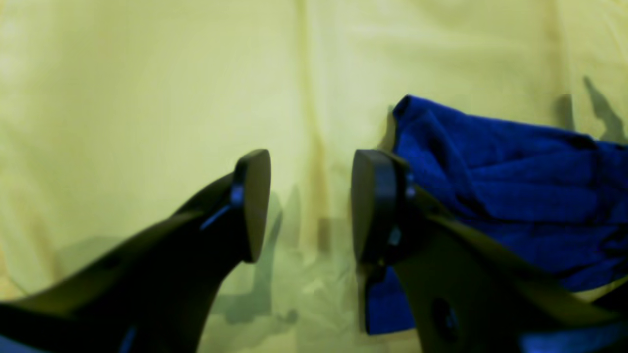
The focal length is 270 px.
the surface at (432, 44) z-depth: 22.0 cm
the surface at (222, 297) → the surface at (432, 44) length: 25.7 cm
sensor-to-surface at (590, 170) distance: 26.6 cm
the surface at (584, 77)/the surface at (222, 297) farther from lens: the surface at (584, 77)
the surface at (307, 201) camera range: 20.2 cm
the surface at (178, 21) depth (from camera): 17.4 cm
